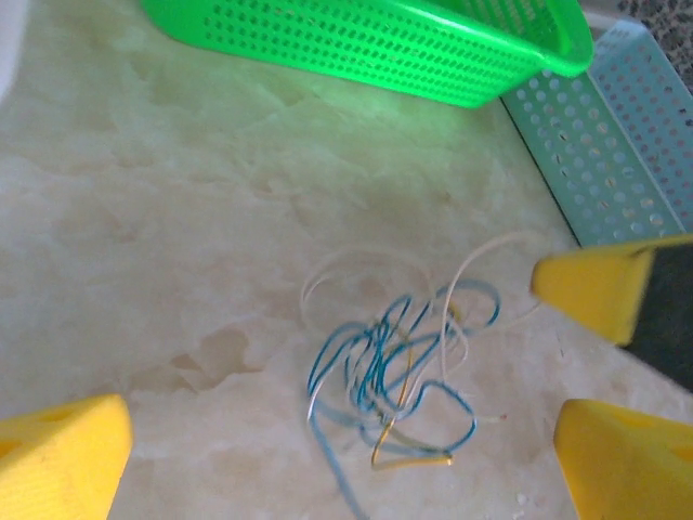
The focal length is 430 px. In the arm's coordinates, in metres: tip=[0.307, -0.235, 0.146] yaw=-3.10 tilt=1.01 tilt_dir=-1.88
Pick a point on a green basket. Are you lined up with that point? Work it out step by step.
Green basket: pixel (460, 53)
Going straight down, the gripper lands at: (204, 447)
Offset right in the picture ≈ 0.126 m
Offset up in the picture ≈ 0.260 m
Picture right, in the arm's axes = (cos(yaw), sin(yaw)) = (cos(-3.10), sin(-3.10)) = (-0.999, -0.042)
Picture up, in the arm's axes = (-sin(yaw), cos(yaw)) = (0.042, -0.999)
Move = offset right · picture right + offset up · picture up = 0.126 · (-0.999, -0.042) + 0.260 · (0.042, -0.999) = (-0.115, -0.265) m
Goal = tip + move = (0.307, -0.235) + (-0.115, -0.265) = (0.192, -0.500) m
Distance to move = √((-0.115)² + (-0.265)²) = 0.289 m
Lined up (within 0.02 m)? 0.289 ≥ 0.02, so no
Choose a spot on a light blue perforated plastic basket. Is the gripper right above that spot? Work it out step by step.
Light blue perforated plastic basket: pixel (607, 132)
Going straight down, the gripper lands at: (204, 447)
Offset right in the picture ≈ 0.281 m
Offset up in the picture ≈ 0.249 m
Picture right, in the arm's axes = (cos(yaw), sin(yaw)) = (cos(-3.10), sin(-3.10)) = (-0.999, -0.042)
Picture up, in the arm's axes = (-sin(yaw), cos(yaw)) = (0.042, -0.999)
Move = offset right · picture right + offset up · picture up = 0.281 · (-0.999, -0.042) + 0.249 · (0.042, -0.999) = (-0.270, -0.261) m
Goal = tip + move = (0.307, -0.235) + (-0.270, -0.261) = (0.037, -0.496) m
Distance to move = √((-0.270)² + (-0.261)²) = 0.376 m
Lined up (within 0.02 m)? 0.376 ≥ 0.02, so no
